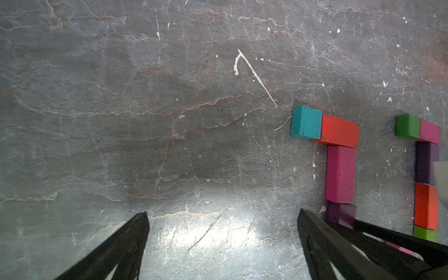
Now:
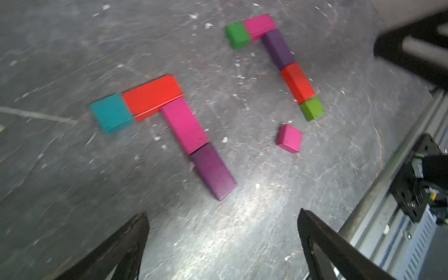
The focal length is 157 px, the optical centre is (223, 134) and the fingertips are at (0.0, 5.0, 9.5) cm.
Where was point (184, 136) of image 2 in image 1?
[341, 184]
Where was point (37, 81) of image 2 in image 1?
[273, 55]
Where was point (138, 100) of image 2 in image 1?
[329, 127]
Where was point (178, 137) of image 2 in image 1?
[332, 179]
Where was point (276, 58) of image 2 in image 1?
[421, 169]
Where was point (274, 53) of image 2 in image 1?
[426, 165]
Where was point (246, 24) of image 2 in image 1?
[421, 123]
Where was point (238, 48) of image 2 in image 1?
[398, 136]
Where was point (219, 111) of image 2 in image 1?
[360, 179]
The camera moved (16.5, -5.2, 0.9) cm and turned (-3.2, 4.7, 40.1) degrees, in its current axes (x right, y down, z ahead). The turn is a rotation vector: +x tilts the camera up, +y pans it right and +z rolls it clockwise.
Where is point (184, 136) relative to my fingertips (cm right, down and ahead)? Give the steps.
Match in image 1: (341, 184)
Lens distortion: small
With the camera's turn undone = (341, 184) rotated by (3.2, -4.7, -40.1) degrees = (324, 95)
Shift in x = 324 - 184 = 140 px
Pixels from centre = 324 - 223 = 101 px
Depth = (focal length × move right - pixels from centre × move ahead) / shift = (157 × 16.5 - 101 × 0.9) / 140 = (2590.5 - 90.9) / 140 = 2499.6 / 140 = 17.9 cm
Right of the camera = (x - centre x) × depth / focal length = (184 - 223) × 17.9 / 157 = -4.4 cm
Down from the camera = (y - centre y) × depth / focal length = (136 - 134) × 17.9 / 157 = 0.2 cm
Offset = (right, down, depth) - fingertips = (-4.4, 0.2, 17.9) - (0.0, 5.0, 9.5) = (-4.4, -4.8, 8.4) cm
Between the fingers? no
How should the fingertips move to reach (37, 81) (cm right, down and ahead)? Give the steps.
Match in image 1: (273, 55)
Lens distortion: small
With the camera's turn undone = (273, 55) rotated by (3.2, -4.7, -40.1) degrees = (195, 35)
Shift in x = 195 - 37 = 158 px
Pixels from centre = 195 - 223 = -28 px
Depth = (focal length × move right - pixels from centre × move ahead) / shift = (157 × 16.5 - (-28) × 0.9) / 158 = (2590.5 - (-25.2)) / 158 = 2615.7 / 158 = 16.6 cm
Right of the camera ≈ -19.7 cm
Down from the camera ≈ -5.2 cm
Offset = (right, down, depth) - fingertips = (-19.7, -5.2, 16.6) - (0.0, 5.0, 9.5) = (-19.7, -10.2, 7.1) cm
Between the fingers? no
